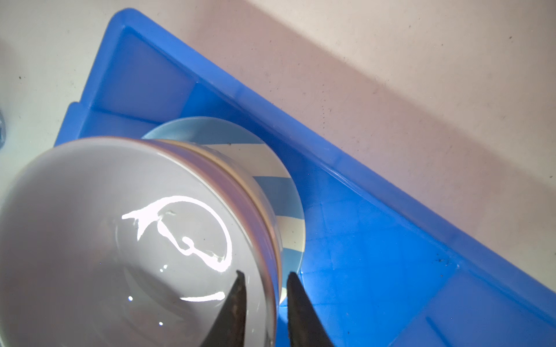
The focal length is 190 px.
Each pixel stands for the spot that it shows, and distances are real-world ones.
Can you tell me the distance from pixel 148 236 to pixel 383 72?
248 mm

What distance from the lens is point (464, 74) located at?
0.596 feet

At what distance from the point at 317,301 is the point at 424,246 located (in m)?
0.125

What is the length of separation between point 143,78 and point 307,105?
155mm

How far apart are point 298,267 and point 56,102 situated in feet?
1.238

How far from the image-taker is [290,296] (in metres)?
0.078

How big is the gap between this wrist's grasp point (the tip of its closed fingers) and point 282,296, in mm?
107

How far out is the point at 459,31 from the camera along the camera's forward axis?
18.0 centimetres

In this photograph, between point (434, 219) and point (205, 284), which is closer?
point (434, 219)

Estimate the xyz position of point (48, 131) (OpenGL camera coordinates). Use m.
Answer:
(-0.313, 0.055, -0.278)

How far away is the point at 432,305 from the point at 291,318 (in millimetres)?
210

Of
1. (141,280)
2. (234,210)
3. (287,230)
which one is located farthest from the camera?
(287,230)

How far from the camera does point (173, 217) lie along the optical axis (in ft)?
0.444

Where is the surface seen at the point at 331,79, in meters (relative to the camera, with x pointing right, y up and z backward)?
(0.067, 0.091, -0.202)

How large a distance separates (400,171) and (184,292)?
22.1 centimetres

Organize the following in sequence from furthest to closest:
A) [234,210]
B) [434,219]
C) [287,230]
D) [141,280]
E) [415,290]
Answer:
1. [415,290]
2. [287,230]
3. [141,280]
4. [434,219]
5. [234,210]

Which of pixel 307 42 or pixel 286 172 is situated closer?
pixel 286 172

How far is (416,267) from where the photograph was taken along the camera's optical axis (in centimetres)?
19.9

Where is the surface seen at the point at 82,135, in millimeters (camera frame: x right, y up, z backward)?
(-146, 28, -153)

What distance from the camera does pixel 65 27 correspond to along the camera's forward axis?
25.7cm

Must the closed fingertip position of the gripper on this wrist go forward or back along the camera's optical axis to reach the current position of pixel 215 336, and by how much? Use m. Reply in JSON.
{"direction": "back", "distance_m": 0.034}

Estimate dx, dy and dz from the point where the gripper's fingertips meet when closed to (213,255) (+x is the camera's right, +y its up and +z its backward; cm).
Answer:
(-3.8, -0.5, -4.5)

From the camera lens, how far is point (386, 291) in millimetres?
206

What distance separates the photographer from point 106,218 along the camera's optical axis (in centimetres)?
12.1

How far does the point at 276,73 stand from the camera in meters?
0.212

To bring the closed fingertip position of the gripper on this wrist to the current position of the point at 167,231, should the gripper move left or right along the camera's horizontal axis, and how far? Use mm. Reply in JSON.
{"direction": "left", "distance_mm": 69}

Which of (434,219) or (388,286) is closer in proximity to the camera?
(434,219)
